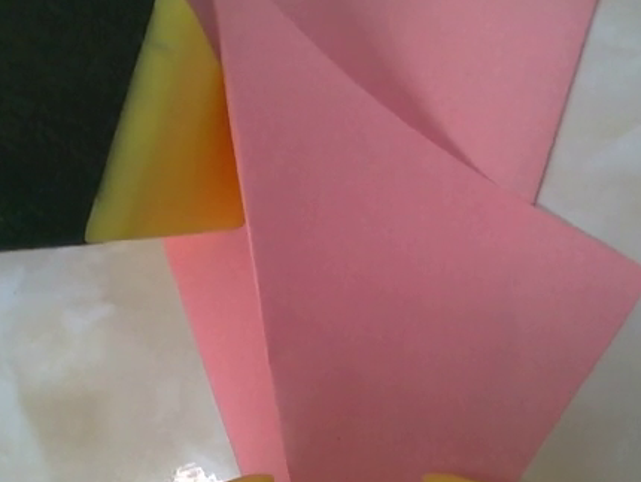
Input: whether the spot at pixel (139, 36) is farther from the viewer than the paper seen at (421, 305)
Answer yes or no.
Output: No.
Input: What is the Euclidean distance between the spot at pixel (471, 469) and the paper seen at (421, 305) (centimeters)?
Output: Somewhere around 2.8 centimetres.
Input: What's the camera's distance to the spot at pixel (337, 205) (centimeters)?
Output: It's about 10.7 centimetres away.
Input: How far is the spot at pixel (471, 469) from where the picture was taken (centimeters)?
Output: 9.3 centimetres or so.
